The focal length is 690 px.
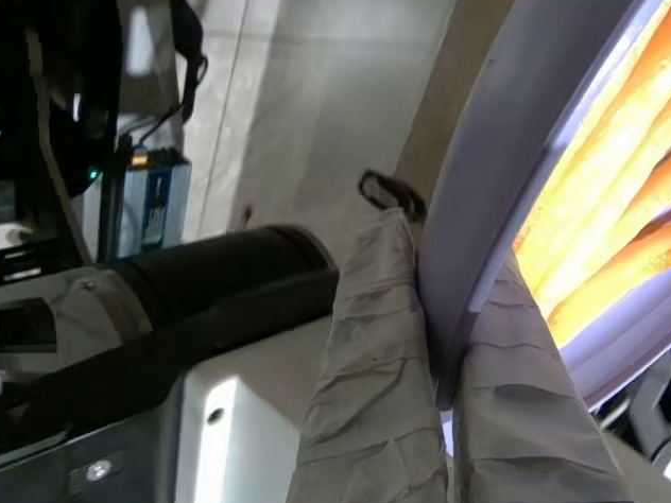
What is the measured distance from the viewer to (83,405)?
12.79 inches

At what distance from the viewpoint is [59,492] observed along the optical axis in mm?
320

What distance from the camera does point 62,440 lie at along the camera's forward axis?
1.018ft

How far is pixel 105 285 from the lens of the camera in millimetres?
462

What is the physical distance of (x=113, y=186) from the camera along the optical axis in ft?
2.932

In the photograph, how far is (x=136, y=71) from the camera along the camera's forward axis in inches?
34.85

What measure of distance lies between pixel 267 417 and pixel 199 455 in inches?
1.70

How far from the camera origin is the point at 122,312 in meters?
0.450

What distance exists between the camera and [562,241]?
165mm

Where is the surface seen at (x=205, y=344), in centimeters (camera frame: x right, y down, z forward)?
(-7.0, 5.0, 37.5)

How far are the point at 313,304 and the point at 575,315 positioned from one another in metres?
0.252

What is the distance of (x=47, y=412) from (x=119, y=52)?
63.6cm

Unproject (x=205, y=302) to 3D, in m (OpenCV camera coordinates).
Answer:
(-0.084, 0.033, 0.453)

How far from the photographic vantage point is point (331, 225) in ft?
5.603

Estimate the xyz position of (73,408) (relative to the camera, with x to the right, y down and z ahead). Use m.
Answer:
(-0.122, 0.073, 0.324)
